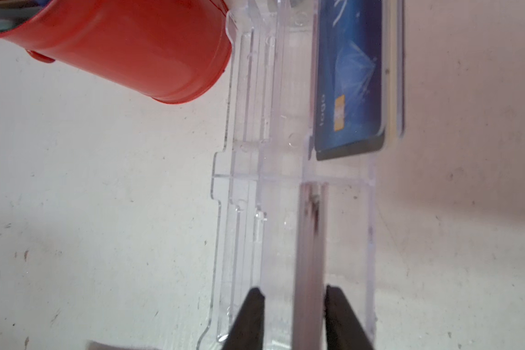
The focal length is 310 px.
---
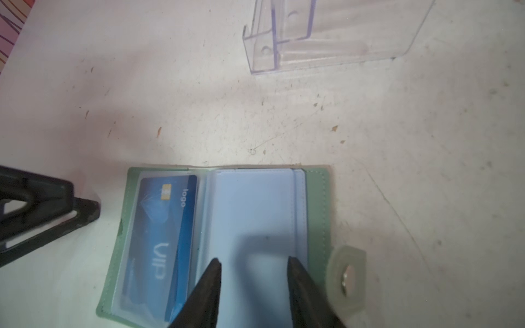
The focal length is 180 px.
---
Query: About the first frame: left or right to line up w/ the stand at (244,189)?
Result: Left.
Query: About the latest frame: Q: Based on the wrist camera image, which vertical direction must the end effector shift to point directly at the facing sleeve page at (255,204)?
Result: Up.
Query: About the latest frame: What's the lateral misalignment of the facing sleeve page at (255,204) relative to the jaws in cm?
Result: 0.4 cm to the right.
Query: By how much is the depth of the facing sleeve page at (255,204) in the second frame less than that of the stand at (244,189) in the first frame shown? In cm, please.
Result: 9.1 cm.
